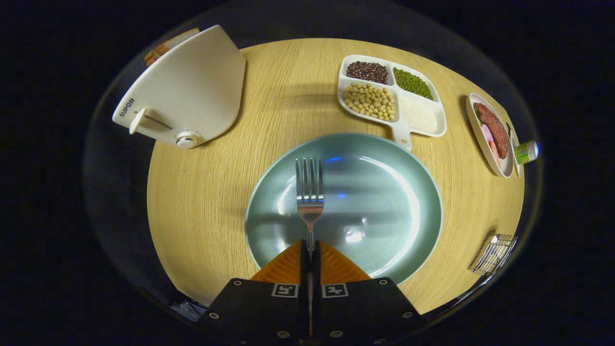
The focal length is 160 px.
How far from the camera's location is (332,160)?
16.6 cm

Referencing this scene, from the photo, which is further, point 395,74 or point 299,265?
point 395,74

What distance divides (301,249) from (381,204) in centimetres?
10.1

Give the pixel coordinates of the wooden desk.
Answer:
[202, 192]

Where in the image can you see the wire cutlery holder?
(494, 253)

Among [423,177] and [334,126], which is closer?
[423,177]

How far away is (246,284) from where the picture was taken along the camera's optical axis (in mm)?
60

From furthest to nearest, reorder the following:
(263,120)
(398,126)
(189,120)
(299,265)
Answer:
1. (263,120)
2. (398,126)
3. (189,120)
4. (299,265)

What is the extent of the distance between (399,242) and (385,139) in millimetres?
136

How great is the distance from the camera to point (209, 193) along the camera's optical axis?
0.187 m

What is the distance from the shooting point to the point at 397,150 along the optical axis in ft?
0.466

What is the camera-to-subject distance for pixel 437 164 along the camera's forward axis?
165 mm

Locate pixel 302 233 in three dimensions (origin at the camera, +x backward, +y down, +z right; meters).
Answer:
(-0.160, 0.067, -0.009)

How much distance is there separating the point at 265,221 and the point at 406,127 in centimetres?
20.7

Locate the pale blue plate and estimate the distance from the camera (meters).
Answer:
(385, 192), 0.159 meters

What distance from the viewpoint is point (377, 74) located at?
0.584 ft

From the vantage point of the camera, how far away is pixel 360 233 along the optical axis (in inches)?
6.26

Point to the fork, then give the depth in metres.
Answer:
[310,197], 0.145 metres

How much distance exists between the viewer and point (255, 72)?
21.4 cm

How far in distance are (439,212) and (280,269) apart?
0.169 meters

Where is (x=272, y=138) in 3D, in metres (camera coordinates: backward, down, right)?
(-0.190, -0.059, -0.050)
